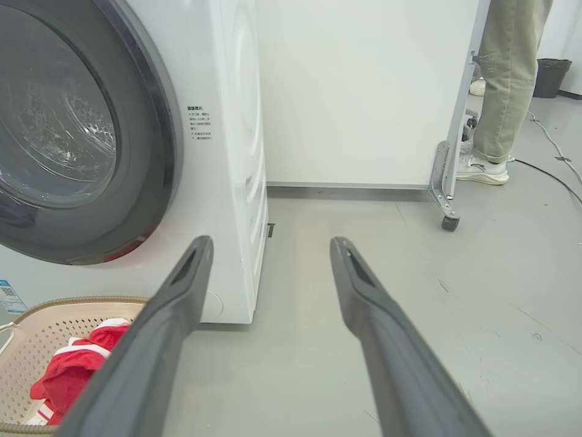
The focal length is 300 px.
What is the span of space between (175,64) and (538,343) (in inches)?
31.72

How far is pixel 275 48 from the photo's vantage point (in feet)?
2.741

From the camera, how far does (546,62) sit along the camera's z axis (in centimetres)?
244.5

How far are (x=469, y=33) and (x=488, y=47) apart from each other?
0.739ft

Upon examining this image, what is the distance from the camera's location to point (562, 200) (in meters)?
1.121

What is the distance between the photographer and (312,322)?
0.653m

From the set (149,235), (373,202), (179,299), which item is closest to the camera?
(179,299)

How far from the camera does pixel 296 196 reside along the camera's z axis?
114.7cm

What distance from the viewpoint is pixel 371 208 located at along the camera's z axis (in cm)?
107.7

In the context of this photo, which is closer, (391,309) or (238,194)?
(391,309)

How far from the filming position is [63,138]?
0.424m

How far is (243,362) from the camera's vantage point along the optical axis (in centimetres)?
56.7

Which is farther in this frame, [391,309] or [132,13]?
[132,13]

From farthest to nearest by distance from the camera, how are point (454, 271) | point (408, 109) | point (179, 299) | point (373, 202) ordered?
1. point (373, 202)
2. point (408, 109)
3. point (454, 271)
4. point (179, 299)

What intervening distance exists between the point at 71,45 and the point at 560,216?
134.4 centimetres

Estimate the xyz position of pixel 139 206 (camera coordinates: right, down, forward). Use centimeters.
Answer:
(-21.5, -1.7, 40.5)

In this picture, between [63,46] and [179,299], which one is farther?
[63,46]

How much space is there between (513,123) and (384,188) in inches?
19.19

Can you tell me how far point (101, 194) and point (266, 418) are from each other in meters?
0.444

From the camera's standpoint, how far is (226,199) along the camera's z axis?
0.445 m

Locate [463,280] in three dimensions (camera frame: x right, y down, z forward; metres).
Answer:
(0.416, 0.150, 0.775)

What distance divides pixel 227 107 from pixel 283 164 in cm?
65.3

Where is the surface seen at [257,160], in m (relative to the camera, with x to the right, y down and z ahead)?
(-0.078, -0.132, 0.678)
